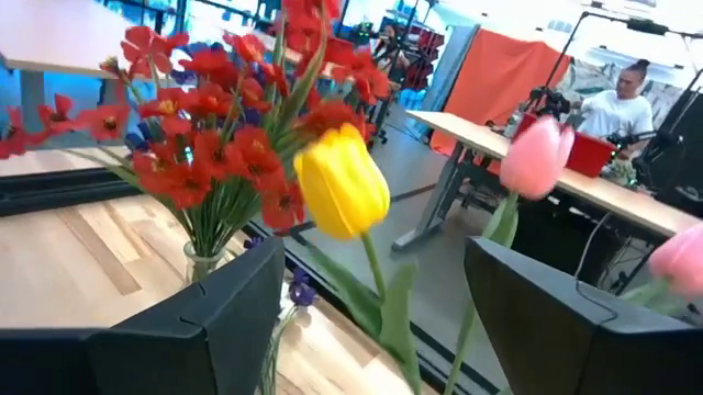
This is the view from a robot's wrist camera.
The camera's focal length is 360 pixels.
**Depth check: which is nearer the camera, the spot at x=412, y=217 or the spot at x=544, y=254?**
the spot at x=544, y=254

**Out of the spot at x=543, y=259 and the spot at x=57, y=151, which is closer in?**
the spot at x=57, y=151

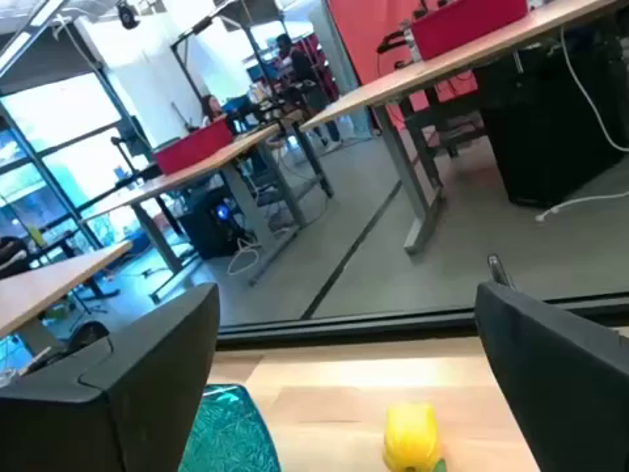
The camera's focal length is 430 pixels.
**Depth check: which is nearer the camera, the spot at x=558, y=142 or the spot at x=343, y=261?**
the spot at x=558, y=142

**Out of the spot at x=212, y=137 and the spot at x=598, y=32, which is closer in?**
the spot at x=598, y=32

